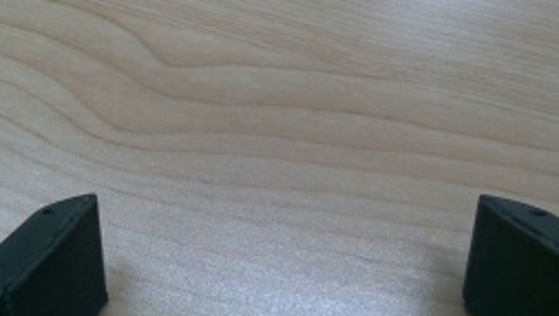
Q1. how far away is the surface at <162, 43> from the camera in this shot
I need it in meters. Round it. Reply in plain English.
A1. The distance from the camera to the surface at <162, 43> is 0.14 m.

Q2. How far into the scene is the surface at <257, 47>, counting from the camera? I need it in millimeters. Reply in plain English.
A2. The depth of the surface at <257, 47> is 141 mm.

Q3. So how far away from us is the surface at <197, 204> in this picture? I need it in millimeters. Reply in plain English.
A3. From where the picture was taken, the surface at <197, 204> is about 112 mm away.

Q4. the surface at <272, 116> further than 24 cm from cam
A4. no

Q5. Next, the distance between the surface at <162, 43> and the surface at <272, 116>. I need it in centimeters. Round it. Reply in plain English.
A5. Between the surface at <162, 43> and the surface at <272, 116>, the distance is 4 cm.

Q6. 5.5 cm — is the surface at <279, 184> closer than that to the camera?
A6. no

